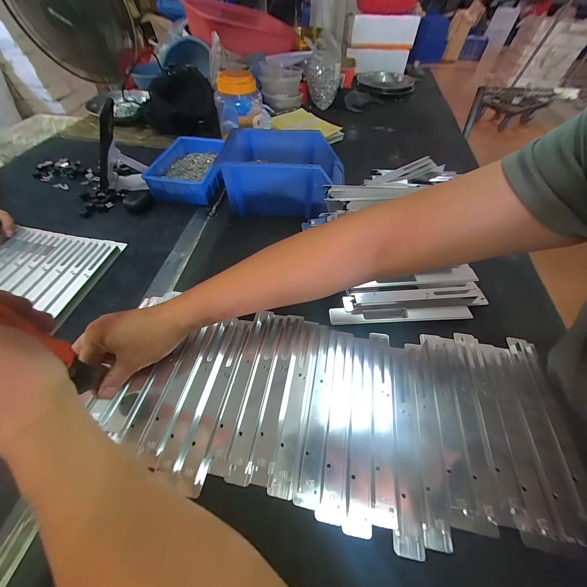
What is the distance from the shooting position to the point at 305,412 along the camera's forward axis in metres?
0.298

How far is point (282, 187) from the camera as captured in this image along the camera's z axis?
0.468 metres

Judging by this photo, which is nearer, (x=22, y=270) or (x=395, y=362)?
(x=395, y=362)

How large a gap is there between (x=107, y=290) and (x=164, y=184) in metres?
0.238

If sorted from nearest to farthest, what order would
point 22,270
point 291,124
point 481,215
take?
point 481,215, point 22,270, point 291,124

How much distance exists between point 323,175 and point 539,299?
1.271 ft

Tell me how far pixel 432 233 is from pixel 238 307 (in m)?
0.218

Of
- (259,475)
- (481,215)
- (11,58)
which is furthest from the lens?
(11,58)

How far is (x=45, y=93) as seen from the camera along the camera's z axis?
4.959ft

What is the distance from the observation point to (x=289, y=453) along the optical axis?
27.4 centimetres

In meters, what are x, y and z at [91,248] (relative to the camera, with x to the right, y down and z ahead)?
(-0.364, -0.080, 0.450)

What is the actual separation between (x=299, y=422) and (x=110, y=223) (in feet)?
1.704

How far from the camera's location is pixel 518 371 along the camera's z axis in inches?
13.12

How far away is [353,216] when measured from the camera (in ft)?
0.871

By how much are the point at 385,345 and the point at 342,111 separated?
33.57 inches

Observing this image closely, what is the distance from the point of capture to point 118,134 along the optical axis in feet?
2.381

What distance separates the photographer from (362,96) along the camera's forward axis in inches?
34.27

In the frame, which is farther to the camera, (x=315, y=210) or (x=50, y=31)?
(x=50, y=31)

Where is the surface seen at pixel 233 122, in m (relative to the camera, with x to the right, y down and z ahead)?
(-0.164, -0.466, 0.681)

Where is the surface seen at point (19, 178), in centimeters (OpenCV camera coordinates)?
(-62.9, -26.3, 57.3)

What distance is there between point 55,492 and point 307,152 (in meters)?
0.611

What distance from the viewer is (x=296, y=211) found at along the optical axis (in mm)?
509
